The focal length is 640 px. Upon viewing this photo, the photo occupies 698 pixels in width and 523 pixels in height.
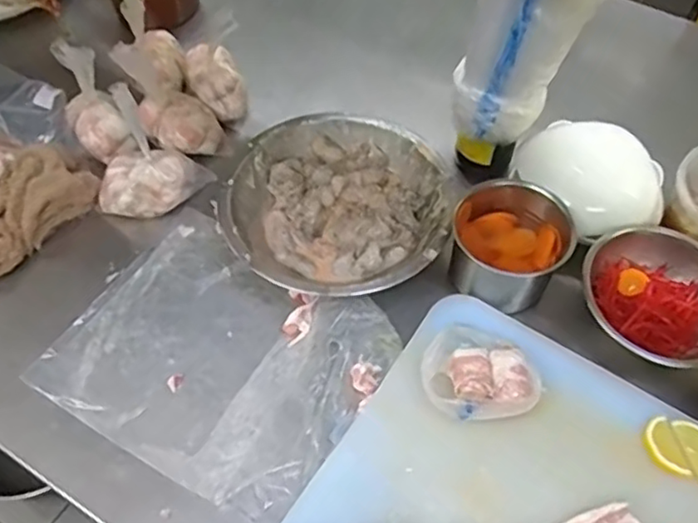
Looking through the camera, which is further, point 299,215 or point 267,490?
point 299,215

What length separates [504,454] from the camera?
0.56 m

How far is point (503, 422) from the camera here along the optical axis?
576mm

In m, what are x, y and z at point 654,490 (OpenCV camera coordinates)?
(0.264, 0.198, 0.555)

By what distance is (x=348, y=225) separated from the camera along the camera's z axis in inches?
28.85

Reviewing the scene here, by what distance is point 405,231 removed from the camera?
2.328ft

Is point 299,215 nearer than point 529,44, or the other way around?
point 529,44

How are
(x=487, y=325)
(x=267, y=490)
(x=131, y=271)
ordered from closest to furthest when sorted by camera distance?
(x=267, y=490), (x=487, y=325), (x=131, y=271)

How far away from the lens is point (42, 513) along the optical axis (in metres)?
1.36

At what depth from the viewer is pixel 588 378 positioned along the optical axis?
614 millimetres

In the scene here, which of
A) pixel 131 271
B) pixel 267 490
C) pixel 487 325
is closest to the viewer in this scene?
pixel 267 490

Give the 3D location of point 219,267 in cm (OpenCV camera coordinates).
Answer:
(-14.5, 0.7, 71.8)

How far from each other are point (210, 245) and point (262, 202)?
77mm

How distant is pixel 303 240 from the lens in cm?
72.4

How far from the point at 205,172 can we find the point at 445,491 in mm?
460

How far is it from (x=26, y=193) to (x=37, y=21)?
41.8 centimetres

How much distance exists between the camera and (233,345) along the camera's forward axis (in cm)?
66.6

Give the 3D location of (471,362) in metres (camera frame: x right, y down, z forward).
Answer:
(0.112, 0.092, 0.584)

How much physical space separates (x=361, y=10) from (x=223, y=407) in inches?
26.88

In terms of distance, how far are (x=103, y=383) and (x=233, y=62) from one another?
1.476 feet

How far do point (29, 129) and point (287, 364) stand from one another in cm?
49.5

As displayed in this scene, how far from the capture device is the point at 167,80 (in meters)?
0.86

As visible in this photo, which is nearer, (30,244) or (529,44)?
(529,44)
